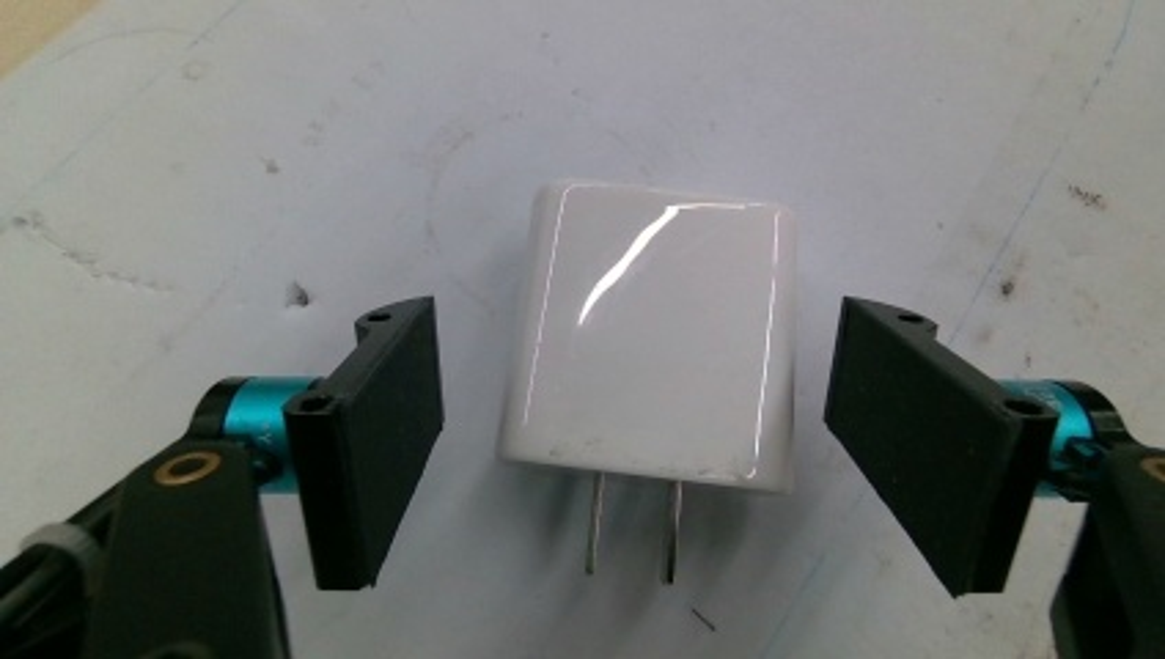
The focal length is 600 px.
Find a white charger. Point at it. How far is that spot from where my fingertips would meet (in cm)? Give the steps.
Where the fingertips would meet: at (633, 369), depth ≈ 11.4 cm
White charger: at (649, 394), depth ≈ 9.3 cm
Ahead = object depth − fingertip depth = 9.3 − 11.4 = -2.1 cm
Right of the fingertips ≈ 0.1 cm
Down from the fingertips ≈ 0.3 cm
Straight-line distance = √(ahead² + right² + down²) = √((-2.1)² + 0.1² + 0.3²) = 2.1 cm
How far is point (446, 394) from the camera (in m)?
0.12
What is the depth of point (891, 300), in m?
0.13
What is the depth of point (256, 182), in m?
0.13
